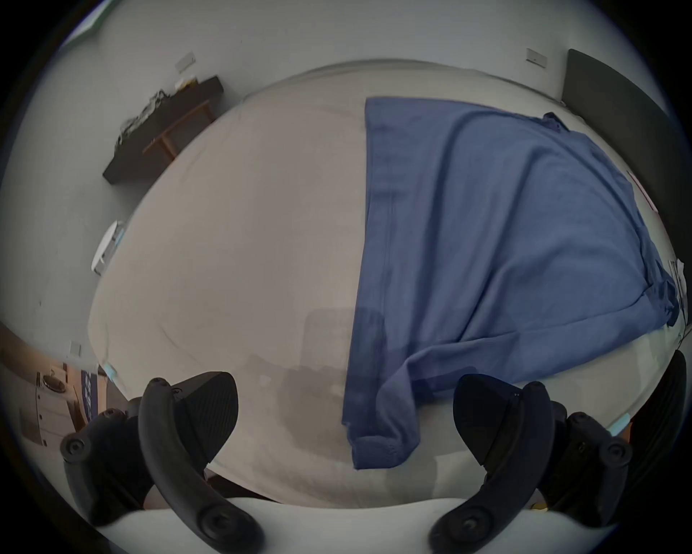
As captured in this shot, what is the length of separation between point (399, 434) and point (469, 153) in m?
0.286

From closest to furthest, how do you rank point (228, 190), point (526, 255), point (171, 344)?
point (526, 255)
point (171, 344)
point (228, 190)

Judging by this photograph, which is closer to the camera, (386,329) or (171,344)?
(386,329)

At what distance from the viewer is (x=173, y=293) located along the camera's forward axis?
175mm

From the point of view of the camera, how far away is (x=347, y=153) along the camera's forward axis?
0.721 ft

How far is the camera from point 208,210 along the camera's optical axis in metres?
0.226

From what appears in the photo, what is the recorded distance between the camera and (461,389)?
7.8cm

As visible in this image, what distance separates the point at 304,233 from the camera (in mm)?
172

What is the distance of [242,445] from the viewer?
0.101m

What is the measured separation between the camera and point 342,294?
0.141 metres

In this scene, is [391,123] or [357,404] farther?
[391,123]

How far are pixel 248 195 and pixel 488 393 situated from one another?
278mm

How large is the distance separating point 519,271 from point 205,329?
25.7 cm

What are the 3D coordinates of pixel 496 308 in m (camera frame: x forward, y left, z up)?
(0.113, -0.101, -0.020)

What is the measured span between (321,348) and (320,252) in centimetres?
7.3

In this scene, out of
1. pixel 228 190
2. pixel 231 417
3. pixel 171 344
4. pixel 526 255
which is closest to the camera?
pixel 231 417

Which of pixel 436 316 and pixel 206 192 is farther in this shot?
pixel 206 192

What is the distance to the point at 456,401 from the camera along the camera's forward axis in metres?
0.079

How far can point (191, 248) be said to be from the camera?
0.653 feet

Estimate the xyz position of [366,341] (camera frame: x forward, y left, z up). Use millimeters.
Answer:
(121, -12, -39)

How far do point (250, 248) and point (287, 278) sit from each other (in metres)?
0.057

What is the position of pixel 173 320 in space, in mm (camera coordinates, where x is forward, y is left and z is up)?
(159, 177, -44)

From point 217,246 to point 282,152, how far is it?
16.9cm
